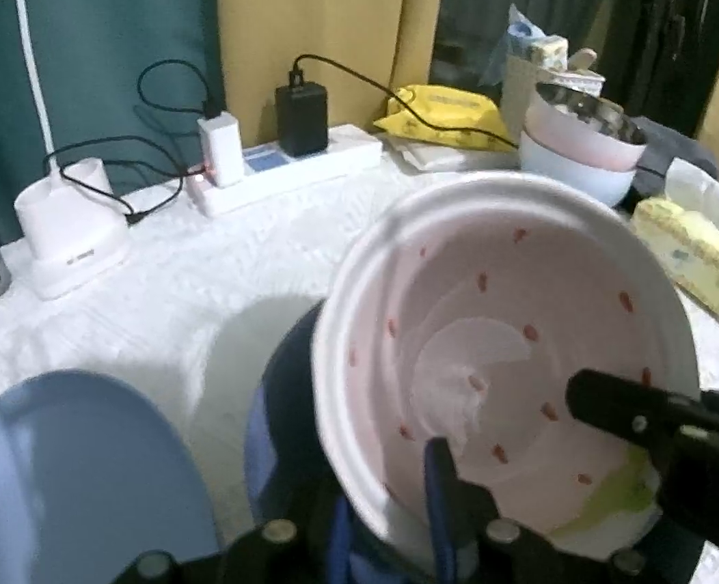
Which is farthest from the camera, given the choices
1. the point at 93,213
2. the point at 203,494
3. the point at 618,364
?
the point at 93,213

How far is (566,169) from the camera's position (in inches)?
12.69

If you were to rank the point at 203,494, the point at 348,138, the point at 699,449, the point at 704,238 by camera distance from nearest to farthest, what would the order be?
1. the point at 699,449
2. the point at 203,494
3. the point at 704,238
4. the point at 348,138

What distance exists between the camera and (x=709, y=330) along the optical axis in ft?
0.851

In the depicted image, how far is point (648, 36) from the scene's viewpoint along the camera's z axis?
694mm

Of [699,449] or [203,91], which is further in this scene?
[203,91]

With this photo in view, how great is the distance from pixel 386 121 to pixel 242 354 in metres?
0.277

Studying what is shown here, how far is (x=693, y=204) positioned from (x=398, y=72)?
13.08 inches

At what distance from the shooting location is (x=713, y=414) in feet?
0.238

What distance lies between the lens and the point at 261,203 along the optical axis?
0.371 metres

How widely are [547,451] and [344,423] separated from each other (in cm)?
8.7

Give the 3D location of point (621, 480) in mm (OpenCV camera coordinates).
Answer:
(86, 59, 108)

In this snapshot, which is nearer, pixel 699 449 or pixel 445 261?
pixel 699 449

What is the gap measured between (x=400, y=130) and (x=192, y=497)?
1.226 feet

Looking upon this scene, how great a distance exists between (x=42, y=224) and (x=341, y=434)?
0.342 metres

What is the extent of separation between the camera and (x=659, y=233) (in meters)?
0.294

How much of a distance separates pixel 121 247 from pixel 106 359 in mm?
122

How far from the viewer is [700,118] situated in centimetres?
72.1

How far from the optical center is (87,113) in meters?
0.302

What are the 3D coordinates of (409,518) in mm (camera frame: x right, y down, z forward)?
(12, 56, 93)

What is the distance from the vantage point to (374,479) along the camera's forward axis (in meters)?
0.095

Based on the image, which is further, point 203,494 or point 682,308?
point 203,494

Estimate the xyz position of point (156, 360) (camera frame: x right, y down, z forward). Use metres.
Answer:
(-0.129, 0.039, 0.241)
